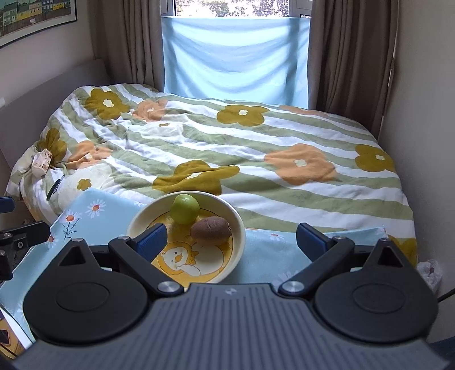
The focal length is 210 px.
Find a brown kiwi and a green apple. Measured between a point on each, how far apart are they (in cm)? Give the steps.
Brown kiwi: at (210, 230), depth: about 32.2 cm
Green apple: at (184, 211), depth: about 34.9 cm
Offset in the image plane: about 5.4 cm
Depth offset = 34.9 - 32.2 = 2.7 cm
Straight-line distance = sqrt(offset in the image plane^2 + depth offset^2) = sqrt(5.4^2 + 2.7^2) = 6.0 cm
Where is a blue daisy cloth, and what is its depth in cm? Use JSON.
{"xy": [272, 257], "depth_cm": 32.3}
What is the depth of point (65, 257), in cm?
6.3
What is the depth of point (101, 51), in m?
1.291
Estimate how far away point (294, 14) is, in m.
1.066
